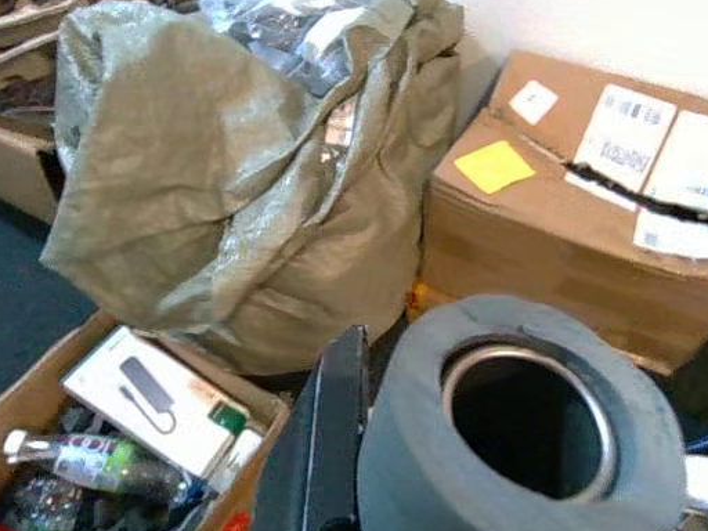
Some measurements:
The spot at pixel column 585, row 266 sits 66.1 cm from the camera.
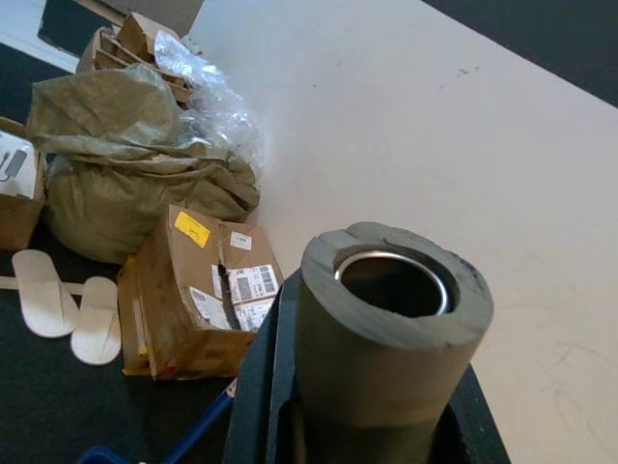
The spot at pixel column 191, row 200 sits 107.5 cm from the camera.
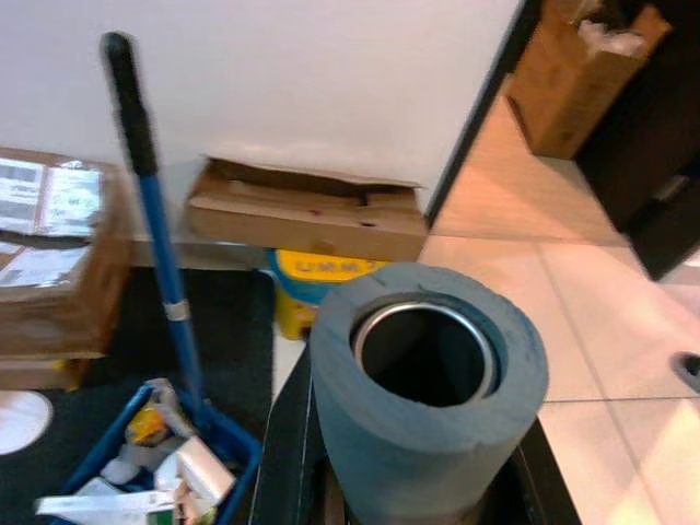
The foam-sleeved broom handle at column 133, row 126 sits 28.3 cm from the camera.
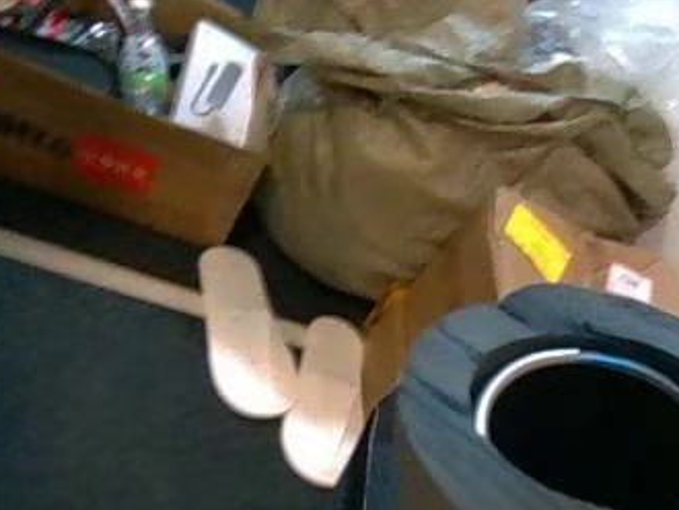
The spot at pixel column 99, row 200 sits 111.4 cm from the camera.
